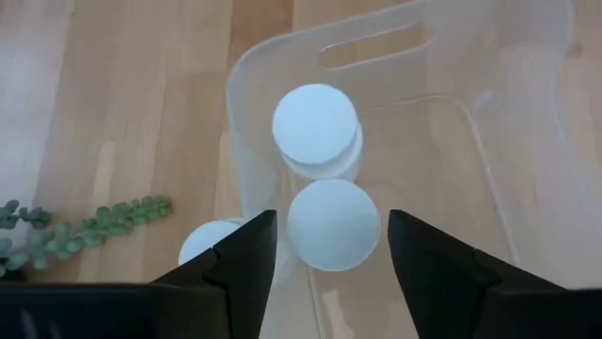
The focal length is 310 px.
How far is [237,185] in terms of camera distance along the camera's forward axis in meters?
0.200

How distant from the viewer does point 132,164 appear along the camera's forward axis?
0.215m

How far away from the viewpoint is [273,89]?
0.210 m

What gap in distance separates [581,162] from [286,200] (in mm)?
173

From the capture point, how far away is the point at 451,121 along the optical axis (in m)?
0.188

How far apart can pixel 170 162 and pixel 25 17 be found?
0.649ft

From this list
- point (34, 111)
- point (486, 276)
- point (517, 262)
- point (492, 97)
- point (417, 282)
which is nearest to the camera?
point (486, 276)

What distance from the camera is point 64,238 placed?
19.0 centimetres

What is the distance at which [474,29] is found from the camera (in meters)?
0.198

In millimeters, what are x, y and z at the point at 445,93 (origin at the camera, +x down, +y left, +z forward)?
(-50, -90, 192)

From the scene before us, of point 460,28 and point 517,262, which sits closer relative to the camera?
point 517,262

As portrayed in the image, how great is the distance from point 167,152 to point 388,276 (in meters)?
0.167

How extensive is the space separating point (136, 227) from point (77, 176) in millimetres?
64

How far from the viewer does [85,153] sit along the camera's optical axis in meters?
0.223

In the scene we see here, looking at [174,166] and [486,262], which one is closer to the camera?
[486,262]

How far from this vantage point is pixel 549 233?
0.168 metres

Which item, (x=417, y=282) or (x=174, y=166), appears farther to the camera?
(x=174, y=166)

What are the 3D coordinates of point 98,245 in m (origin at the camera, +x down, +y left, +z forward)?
(0.049, 0.139, 0.204)

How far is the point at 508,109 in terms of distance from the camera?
18.5cm

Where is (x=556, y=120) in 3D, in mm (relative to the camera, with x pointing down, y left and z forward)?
(-31, -150, 179)

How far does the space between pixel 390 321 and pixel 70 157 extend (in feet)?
0.813

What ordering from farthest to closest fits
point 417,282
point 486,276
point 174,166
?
point 174,166, point 417,282, point 486,276

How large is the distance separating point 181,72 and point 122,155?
7.4 centimetres
